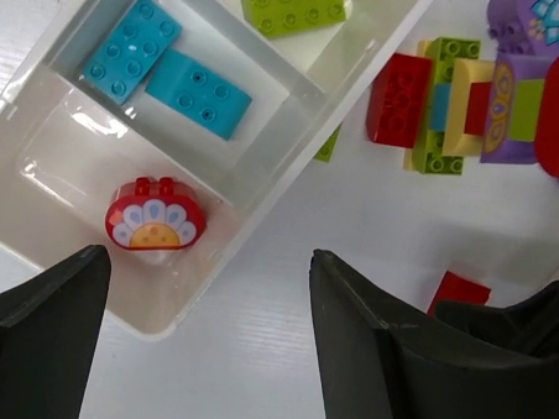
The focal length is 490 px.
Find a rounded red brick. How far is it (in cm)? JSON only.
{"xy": [155, 219], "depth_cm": 31.6}
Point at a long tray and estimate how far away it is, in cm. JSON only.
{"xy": [16, 111], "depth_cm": 25.5}
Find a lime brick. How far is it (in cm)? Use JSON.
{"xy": [296, 4], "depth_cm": 31.3}
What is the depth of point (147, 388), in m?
0.378
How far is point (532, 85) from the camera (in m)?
0.249
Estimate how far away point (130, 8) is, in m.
0.307
